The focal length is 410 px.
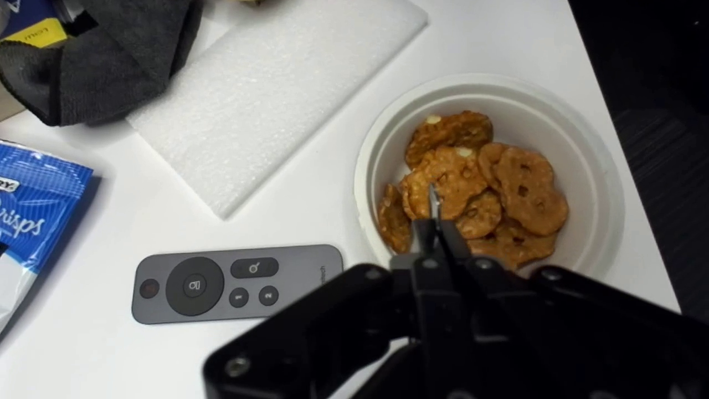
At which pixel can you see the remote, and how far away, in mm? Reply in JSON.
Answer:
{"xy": [239, 283], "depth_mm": 275}

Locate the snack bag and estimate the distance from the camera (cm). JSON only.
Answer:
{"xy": [38, 211], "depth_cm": 27.1}

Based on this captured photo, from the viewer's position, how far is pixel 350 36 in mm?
333

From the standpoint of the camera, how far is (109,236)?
0.290 meters

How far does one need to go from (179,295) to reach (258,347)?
20.9 centimetres

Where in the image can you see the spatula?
(433, 201)

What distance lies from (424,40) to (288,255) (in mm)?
211

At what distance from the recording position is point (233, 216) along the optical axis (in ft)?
0.966

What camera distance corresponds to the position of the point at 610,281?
274 mm

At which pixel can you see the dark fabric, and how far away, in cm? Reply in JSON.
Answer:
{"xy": [122, 72], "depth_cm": 29.5}

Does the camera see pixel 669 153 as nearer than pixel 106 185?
No

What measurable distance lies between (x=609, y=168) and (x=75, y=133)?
37.8 centimetres

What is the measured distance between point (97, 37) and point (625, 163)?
400 mm

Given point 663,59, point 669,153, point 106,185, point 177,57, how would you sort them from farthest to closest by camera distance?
point 663,59 > point 669,153 > point 177,57 > point 106,185

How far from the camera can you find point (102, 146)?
0.314 metres

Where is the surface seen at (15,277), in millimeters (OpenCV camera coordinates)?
(-221, 49, 263)

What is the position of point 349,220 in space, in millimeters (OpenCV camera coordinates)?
(-6, 14, 293)

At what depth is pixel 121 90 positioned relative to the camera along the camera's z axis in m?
0.292

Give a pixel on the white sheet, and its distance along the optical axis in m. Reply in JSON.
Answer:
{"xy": [276, 100], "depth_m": 0.315}

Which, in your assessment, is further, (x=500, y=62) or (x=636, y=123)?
(x=636, y=123)

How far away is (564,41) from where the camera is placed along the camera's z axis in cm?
34.0

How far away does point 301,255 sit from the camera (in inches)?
11.08
